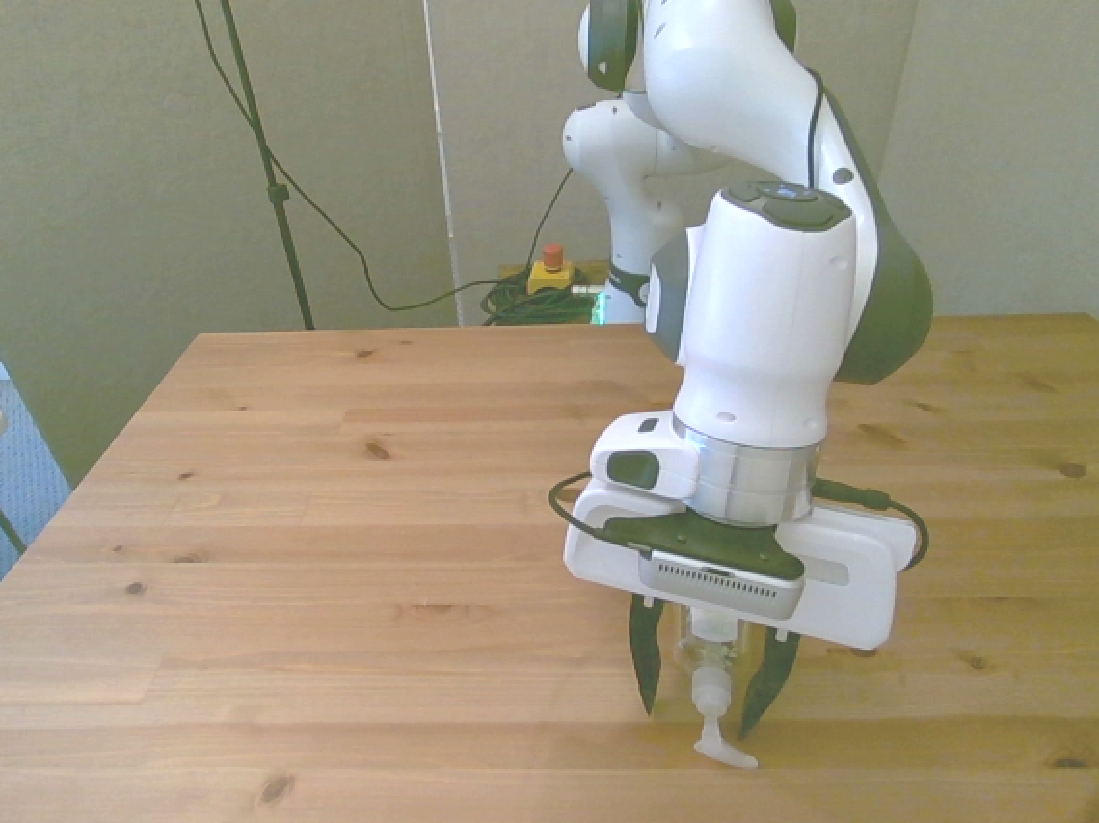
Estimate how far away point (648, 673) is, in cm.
50.5
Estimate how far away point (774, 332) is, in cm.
38.2
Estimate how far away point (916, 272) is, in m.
0.469
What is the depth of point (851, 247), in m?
0.386
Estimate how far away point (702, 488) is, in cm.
42.2
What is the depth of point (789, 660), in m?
0.467
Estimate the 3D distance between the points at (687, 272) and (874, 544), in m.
0.186
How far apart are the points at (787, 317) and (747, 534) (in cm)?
13.2
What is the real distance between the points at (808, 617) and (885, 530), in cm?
6.8
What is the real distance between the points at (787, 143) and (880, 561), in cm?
31.7
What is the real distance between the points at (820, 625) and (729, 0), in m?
0.457
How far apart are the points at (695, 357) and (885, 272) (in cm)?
14.9
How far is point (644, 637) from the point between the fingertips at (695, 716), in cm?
7.2
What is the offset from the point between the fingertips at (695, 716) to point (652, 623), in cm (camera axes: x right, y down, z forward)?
-3.2, -7.0, -2.2
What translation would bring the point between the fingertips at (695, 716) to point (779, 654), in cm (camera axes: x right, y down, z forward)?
4.2, -5.9, -4.8
